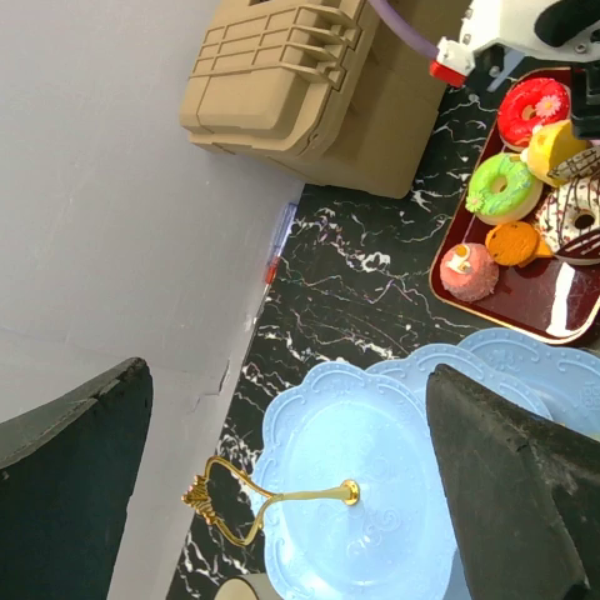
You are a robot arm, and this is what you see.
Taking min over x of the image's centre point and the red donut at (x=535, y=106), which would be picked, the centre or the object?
the centre
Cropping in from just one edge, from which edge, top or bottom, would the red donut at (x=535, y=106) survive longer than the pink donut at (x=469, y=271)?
bottom
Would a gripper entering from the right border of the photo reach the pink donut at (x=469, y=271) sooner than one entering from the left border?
yes
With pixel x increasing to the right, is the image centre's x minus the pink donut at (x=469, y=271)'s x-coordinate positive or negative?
negative
